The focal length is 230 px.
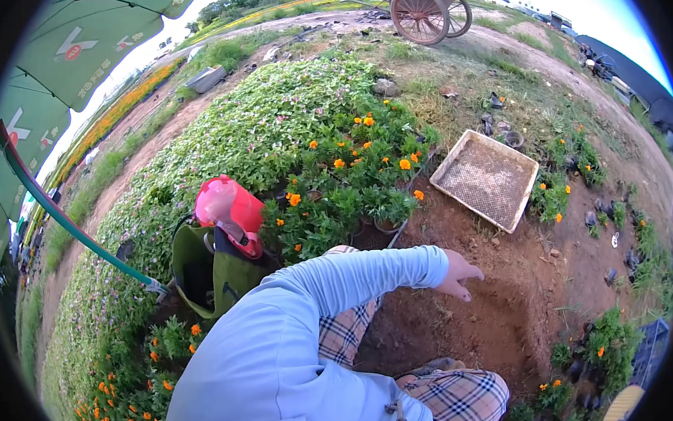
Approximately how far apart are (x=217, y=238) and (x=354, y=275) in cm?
60.8

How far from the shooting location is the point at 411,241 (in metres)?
0.851

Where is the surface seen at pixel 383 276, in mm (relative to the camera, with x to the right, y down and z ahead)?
(66, 92, 312)

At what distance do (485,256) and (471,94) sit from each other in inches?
45.94

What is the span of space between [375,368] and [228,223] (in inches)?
31.11

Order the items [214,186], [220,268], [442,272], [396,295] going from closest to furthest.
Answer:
[442,272]
[220,268]
[396,295]
[214,186]

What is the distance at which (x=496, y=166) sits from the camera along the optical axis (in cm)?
90.1

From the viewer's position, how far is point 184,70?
4271 mm

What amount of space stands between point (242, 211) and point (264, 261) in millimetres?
213

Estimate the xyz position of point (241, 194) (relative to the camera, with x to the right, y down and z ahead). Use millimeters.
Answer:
(-341, -59, 787)

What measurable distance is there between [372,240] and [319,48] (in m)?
2.212

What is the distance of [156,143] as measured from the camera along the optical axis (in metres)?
2.033

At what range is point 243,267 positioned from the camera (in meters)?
0.757

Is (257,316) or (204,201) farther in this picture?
(204,201)

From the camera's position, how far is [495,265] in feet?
2.088

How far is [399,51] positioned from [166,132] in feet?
8.310

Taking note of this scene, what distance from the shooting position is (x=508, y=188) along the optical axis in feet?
2.725

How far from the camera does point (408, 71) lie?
1454mm

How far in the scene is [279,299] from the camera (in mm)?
246

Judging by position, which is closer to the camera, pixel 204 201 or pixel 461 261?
pixel 461 261

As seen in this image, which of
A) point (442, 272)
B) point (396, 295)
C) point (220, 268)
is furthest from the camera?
point (396, 295)

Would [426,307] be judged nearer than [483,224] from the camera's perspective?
Yes

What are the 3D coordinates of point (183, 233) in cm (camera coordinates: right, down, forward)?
(-59.9, 8.9, 76.3)
